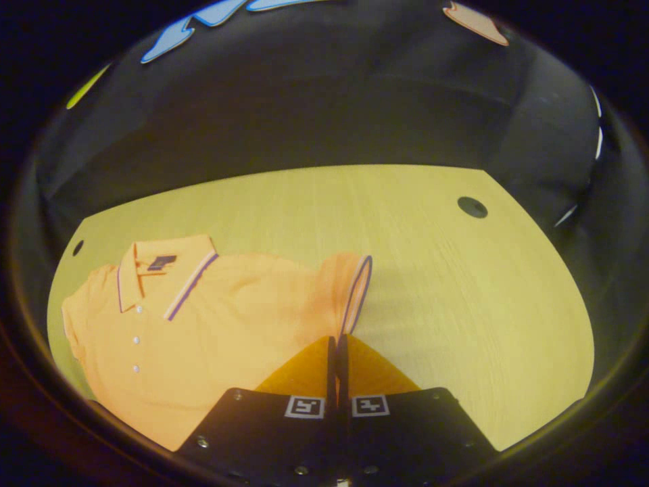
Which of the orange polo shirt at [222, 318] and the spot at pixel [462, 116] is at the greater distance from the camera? The spot at pixel [462, 116].
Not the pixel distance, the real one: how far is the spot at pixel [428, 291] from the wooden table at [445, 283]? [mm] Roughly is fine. 24 millimeters.
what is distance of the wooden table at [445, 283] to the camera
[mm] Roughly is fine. 196 millimeters.
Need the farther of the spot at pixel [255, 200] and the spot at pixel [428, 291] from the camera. The spot at pixel [255, 200].
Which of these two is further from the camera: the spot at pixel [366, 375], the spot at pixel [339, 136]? The spot at pixel [339, 136].
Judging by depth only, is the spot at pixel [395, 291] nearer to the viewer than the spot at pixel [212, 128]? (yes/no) Yes.
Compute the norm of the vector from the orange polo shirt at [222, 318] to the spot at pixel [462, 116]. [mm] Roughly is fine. 495 millimeters.
